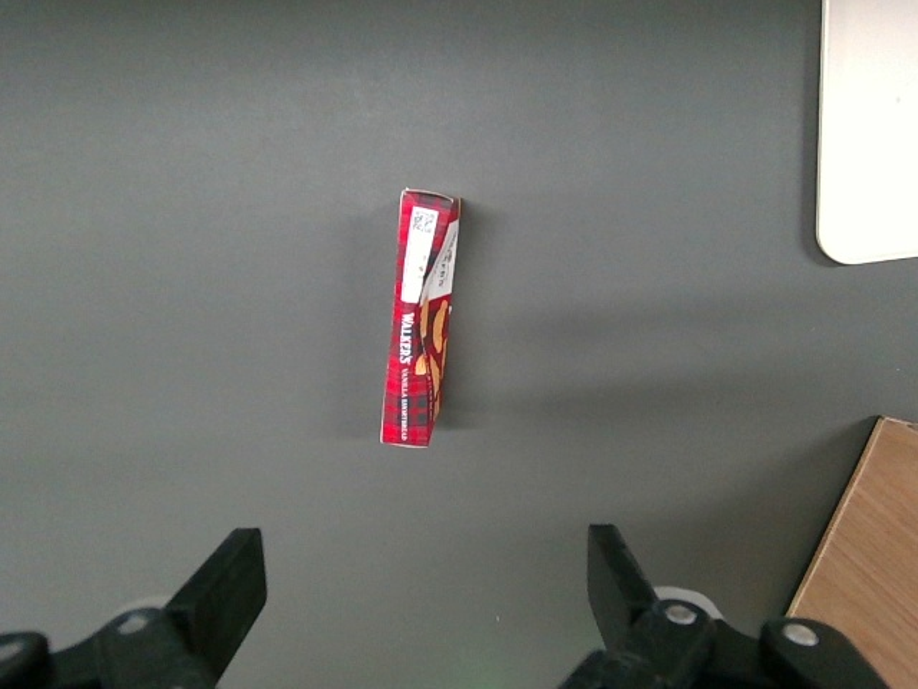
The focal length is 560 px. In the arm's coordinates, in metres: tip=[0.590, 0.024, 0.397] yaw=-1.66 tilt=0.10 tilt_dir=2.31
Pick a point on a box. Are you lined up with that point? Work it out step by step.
Box: pixel (428, 216)
Where the gripper would land: (474, 310)
Gap right in the image ~ -0.030 m
Gap up in the image ~ 0.090 m
Image right, in the arm's axes = (cos(yaw), sin(yaw)) = (cos(-1.66), sin(-1.66)) = (-0.089, -0.996)
Image up, in the arm's axes = (-sin(yaw), cos(yaw)) = (0.996, -0.089)
Move = gap right * image right + gap up * image up = -0.030 * (-0.089, -0.996) + 0.090 * (0.996, -0.089) = (0.092, 0.022) m
Target = tip + move = (0.590, 0.024) + (0.092, 0.022) = (0.682, 0.046) m
Length of the move = sqrt(0.092**2 + 0.022**2) = 0.095 m
Lined up (within 0.02 m)? 0.095 >= 0.02, so no
